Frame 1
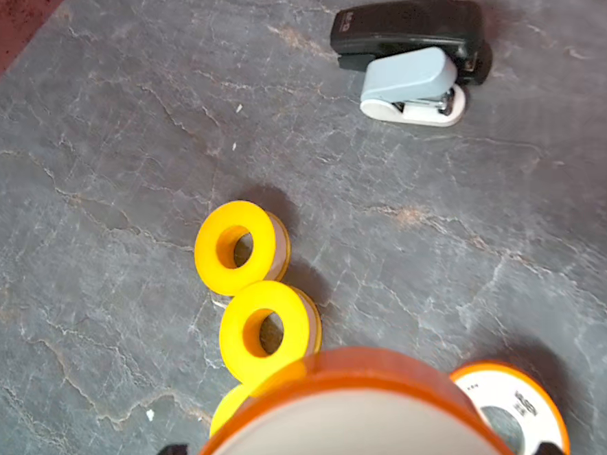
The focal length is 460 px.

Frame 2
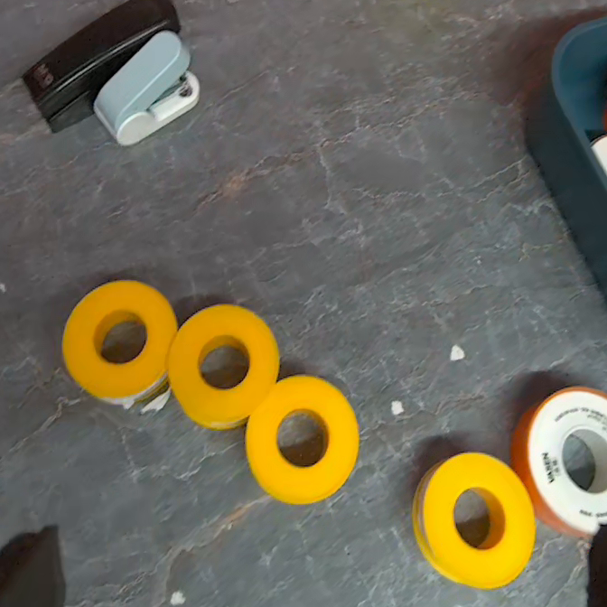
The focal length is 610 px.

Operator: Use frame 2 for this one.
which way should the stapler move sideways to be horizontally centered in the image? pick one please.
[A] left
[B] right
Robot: [B]
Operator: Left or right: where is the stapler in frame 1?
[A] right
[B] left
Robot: [A]
